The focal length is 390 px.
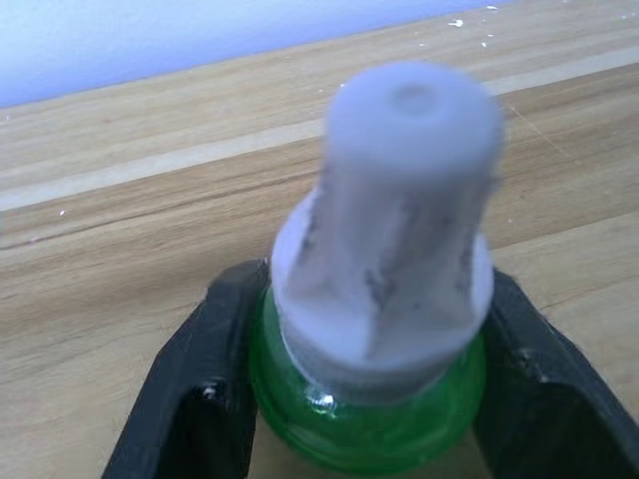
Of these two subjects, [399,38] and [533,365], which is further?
[399,38]

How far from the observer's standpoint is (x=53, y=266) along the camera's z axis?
0.12 metres

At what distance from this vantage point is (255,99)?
15.2 centimetres

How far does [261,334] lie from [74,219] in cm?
9.2

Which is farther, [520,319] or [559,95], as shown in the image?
[559,95]

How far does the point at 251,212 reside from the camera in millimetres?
120

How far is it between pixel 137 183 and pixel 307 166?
0.06 m

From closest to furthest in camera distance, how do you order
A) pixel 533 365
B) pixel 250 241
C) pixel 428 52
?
pixel 533 365 → pixel 250 241 → pixel 428 52

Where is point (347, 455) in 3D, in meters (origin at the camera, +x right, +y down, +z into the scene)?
(0.005, 0.035, 0.064)

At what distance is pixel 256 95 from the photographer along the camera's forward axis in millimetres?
153

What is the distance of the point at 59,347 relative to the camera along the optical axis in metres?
0.10

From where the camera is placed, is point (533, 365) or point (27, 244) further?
point (27, 244)

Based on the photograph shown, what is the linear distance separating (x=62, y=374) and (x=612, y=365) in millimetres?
129

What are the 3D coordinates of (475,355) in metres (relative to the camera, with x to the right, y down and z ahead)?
(0.027, 0.020, 0.066)

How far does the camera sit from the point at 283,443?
7.6 centimetres

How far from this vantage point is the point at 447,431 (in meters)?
0.07

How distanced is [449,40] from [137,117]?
0.428ft

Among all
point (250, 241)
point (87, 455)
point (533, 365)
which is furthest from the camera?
point (250, 241)

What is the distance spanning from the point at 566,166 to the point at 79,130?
6.80 inches

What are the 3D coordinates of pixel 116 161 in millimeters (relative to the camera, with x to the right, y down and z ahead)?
(-72, -27, 140)

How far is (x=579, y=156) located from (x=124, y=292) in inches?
5.57

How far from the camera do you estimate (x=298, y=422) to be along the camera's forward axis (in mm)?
65

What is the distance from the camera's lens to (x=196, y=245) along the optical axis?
11.5cm
